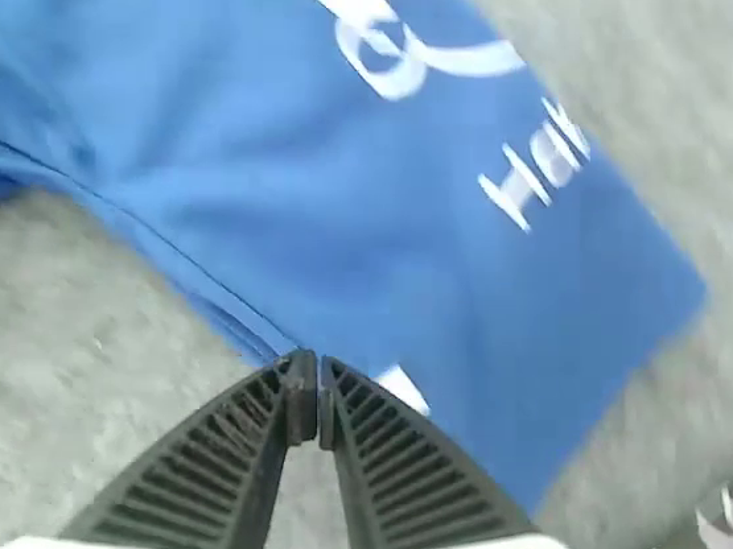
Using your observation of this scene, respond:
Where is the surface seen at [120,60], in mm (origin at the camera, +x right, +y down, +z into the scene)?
(-80, -70, 194)

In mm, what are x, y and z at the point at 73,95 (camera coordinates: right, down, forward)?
(-96, -59, 194)

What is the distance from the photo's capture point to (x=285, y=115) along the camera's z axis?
0.201m

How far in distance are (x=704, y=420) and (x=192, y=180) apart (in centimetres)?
22.6

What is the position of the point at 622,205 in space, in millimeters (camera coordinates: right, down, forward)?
(102, -28, 238)

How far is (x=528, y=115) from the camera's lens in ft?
0.747

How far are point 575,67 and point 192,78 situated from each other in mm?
143

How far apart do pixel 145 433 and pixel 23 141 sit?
10.5 centimetres

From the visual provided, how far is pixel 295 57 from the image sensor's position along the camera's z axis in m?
0.202

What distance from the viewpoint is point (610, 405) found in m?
0.242

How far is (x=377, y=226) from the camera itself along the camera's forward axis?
21.6 centimetres

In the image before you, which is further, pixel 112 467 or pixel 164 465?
pixel 112 467

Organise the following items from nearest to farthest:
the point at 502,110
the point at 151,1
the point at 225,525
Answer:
the point at 225,525
the point at 151,1
the point at 502,110

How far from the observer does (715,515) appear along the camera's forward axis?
25.0 centimetres

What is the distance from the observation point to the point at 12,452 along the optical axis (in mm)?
200

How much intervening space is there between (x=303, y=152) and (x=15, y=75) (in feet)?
0.305

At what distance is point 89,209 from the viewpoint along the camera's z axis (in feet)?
0.648

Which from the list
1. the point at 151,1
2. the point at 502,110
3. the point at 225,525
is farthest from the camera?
the point at 502,110

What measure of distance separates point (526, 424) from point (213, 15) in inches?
7.39

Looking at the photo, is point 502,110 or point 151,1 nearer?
point 151,1

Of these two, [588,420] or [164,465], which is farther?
[588,420]

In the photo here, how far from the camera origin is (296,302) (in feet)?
0.692

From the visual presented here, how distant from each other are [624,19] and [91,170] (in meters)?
0.206
